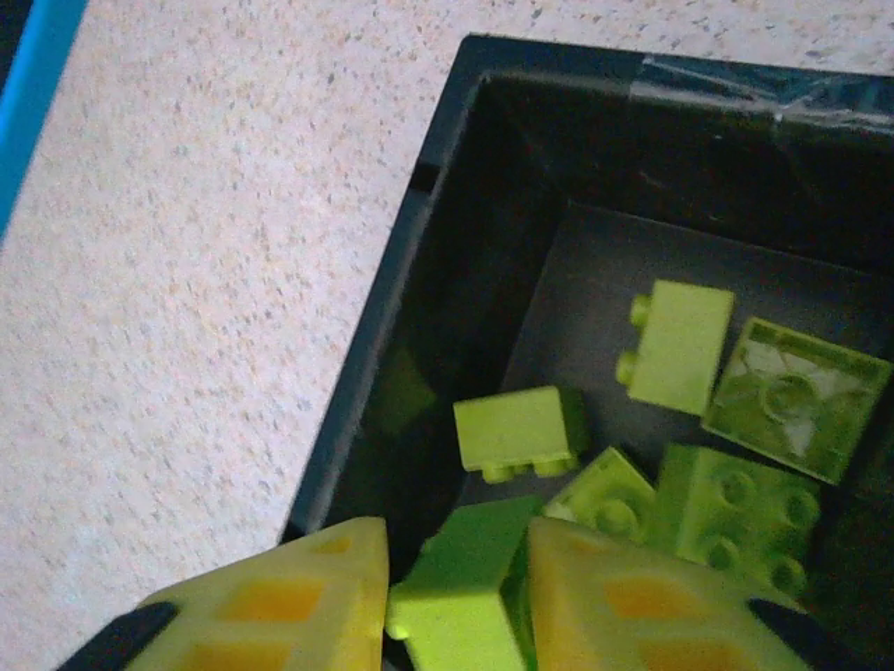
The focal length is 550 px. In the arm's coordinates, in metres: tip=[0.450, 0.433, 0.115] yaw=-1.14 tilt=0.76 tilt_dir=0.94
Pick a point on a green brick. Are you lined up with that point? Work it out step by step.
Green brick: pixel (461, 601)
Spot straight below the gripper: (457, 544)
Gap right in the picture ≈ 0.006 m
Gap up in the picture ≈ -0.006 m
Picture right, in the arm's axes = (cos(yaw), sin(yaw)) = (cos(-1.14), sin(-1.14)) = (0.418, -0.909)
Picture up, in the arm's axes = (-sin(yaw), cos(yaw)) = (0.909, 0.418)
Move = gap right * picture right + gap up * picture up = 0.006 * (0.418, -0.909) + (-0.006) * (0.909, 0.418) = (-0.003, -0.008) m
Target = tip + move = (0.450, 0.433) + (-0.003, -0.008) = (0.447, 0.425) m
Distance to move = sqrt((-0.003)^2 + (-0.008)^2) = 0.009 m
Lined up (within 0.02 m)? 0.009 < 0.02, so yes
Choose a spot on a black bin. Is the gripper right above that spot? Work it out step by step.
Black bin: pixel (454, 238)
Spot straight below the gripper: (457, 544)
Gap right in the picture ≈ -0.012 m
Gap up in the picture ≈ 0.065 m
Picture right, in the arm's axes = (cos(yaw), sin(yaw)) = (cos(-1.14), sin(-1.14)) = (0.418, -0.909)
Picture up, in the arm's axes = (-sin(yaw), cos(yaw)) = (0.909, 0.418)
Move = gap right * picture right + gap up * picture up = -0.012 * (0.418, -0.909) + 0.065 * (0.909, 0.418) = (0.054, 0.038) m
Target = tip + move = (0.450, 0.433) + (0.054, 0.038) = (0.504, 0.471) m
Distance to move = sqrt(0.054^2 + 0.038^2) = 0.066 m
Lined up (within 0.02 m)? 0.066 >= 0.02, so no
